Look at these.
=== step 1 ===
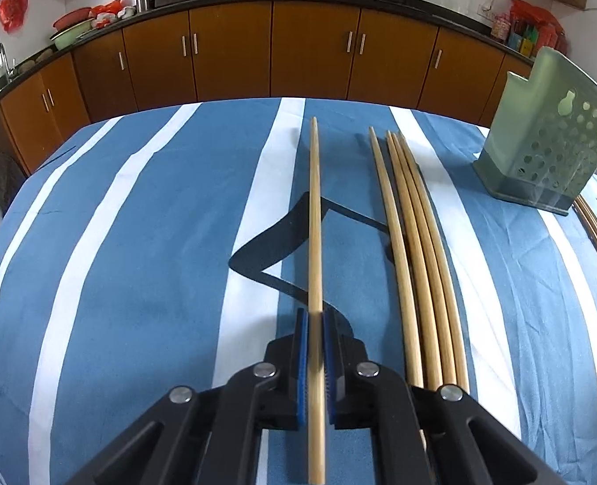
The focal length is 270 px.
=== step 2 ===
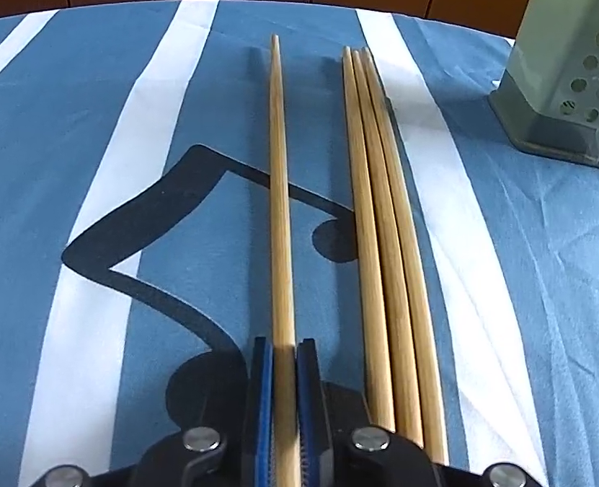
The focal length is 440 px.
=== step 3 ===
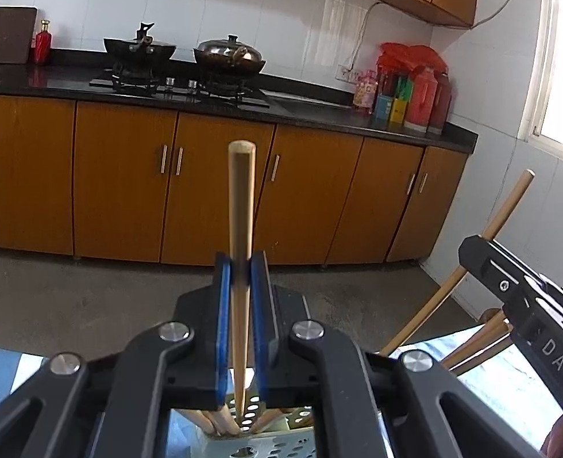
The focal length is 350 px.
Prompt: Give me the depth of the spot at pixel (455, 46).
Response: 176.0 cm

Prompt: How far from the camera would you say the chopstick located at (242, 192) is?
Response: 9.9 cm

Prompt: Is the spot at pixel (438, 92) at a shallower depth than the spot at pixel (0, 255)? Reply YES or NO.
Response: NO

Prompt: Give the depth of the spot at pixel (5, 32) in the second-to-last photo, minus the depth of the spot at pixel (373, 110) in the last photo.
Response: -164.9 cm

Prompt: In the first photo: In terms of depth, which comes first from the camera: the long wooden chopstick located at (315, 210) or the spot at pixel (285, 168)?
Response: the long wooden chopstick located at (315, 210)

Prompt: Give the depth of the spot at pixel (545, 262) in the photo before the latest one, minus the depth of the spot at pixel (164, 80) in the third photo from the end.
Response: -90.6 cm

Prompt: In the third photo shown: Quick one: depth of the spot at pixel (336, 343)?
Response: 7.9 cm

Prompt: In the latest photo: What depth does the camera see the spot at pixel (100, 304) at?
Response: 121.6 cm

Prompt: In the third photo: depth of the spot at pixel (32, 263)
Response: 124.6 cm

